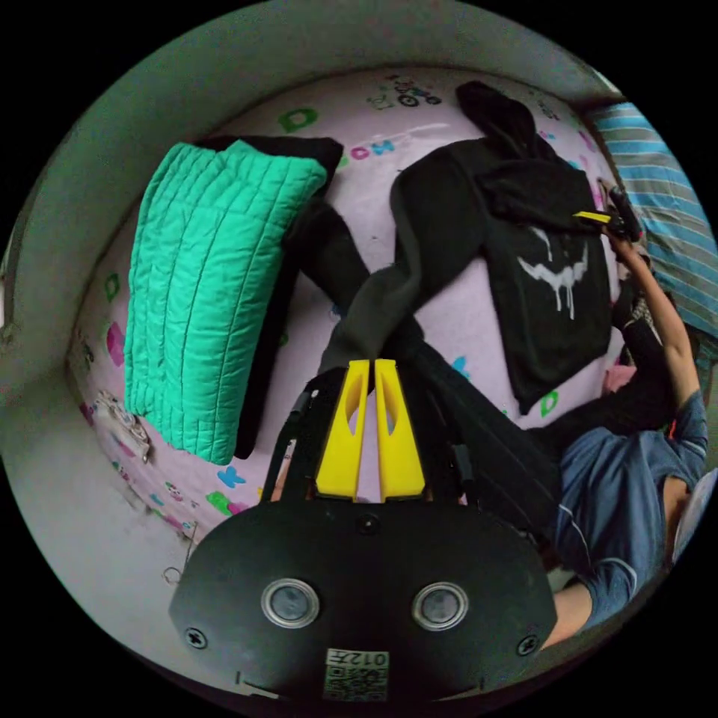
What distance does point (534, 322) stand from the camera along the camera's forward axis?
432 millimetres

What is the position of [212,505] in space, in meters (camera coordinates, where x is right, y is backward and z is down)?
(-0.612, -0.607, 0.572)

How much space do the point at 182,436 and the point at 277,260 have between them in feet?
1.161

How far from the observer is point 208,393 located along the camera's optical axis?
0.915 feet

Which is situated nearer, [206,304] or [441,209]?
[206,304]

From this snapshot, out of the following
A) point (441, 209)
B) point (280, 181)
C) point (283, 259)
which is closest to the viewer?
point (280, 181)

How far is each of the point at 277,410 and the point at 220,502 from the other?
56.8 cm

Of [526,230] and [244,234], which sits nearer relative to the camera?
[244,234]

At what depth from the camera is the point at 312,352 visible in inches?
16.95

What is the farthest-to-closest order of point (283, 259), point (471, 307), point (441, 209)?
1. point (471, 307)
2. point (441, 209)
3. point (283, 259)

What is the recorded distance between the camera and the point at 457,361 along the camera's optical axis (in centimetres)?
45.8

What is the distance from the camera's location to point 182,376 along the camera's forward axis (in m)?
0.257

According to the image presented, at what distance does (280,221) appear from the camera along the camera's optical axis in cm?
22.9

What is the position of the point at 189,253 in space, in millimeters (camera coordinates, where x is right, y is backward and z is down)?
(-236, -203, -150)

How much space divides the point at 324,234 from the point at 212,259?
0.159m

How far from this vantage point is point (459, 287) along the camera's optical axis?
0.409 m

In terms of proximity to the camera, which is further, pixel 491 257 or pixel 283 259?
pixel 491 257

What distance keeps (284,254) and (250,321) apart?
0.110 meters

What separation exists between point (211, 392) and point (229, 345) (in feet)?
0.281

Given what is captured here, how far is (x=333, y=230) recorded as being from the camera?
10.75 inches

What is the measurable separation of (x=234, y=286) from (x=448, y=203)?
1.392 feet

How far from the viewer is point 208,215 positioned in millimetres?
193

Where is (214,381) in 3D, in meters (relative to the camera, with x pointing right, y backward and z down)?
(-0.230, -0.277, 0.027)
